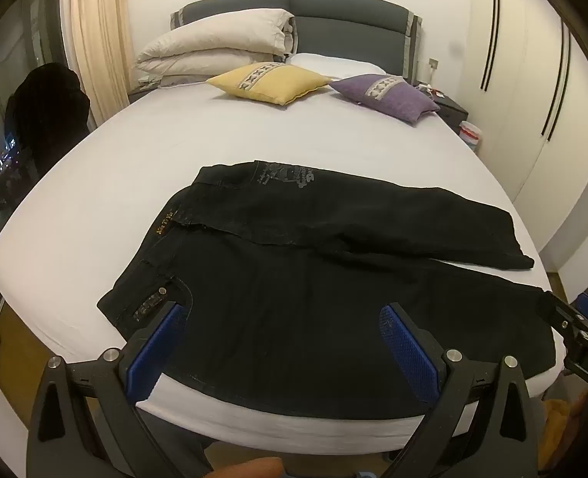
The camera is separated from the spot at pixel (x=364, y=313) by 26.0 cm.
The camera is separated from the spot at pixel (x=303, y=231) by 32.9 cm.
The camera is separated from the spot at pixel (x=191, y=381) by 19.7 cm.
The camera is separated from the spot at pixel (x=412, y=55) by 146.1 cm.
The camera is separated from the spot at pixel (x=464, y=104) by 160.8 cm.
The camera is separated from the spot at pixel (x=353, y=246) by 31.4 cm.
